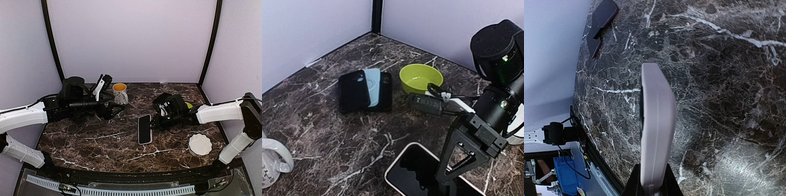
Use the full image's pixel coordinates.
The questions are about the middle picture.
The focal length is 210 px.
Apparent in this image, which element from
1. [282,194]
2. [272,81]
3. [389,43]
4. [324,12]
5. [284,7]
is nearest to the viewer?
[282,194]

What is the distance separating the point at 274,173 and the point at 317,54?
45.1 centimetres

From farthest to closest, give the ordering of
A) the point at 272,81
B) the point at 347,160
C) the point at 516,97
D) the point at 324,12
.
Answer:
the point at 324,12 > the point at 272,81 > the point at 347,160 > the point at 516,97

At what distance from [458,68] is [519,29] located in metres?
0.471

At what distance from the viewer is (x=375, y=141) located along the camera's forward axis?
0.443 m

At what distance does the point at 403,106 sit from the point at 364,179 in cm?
21.8

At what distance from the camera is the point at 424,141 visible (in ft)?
1.469

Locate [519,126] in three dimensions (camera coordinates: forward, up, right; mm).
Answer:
(433, -67, 295)

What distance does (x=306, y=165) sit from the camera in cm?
38.4

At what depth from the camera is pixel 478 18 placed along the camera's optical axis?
2.077ft

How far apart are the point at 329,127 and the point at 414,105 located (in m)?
0.252

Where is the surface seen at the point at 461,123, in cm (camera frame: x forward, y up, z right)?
(26.7, -3.4, 9.0)

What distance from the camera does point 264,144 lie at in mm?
288

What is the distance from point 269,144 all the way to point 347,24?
57.3 cm

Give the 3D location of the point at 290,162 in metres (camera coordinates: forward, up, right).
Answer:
(0.322, -0.107, -0.175)

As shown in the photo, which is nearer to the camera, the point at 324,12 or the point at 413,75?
the point at 413,75

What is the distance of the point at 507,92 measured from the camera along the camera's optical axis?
251 millimetres

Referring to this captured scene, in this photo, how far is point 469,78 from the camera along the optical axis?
637mm

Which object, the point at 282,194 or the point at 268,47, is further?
the point at 268,47

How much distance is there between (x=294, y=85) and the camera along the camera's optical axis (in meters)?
0.559

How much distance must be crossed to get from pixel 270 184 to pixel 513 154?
1.703ft

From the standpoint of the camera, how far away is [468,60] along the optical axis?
74.1cm

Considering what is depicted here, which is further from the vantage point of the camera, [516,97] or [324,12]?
[324,12]
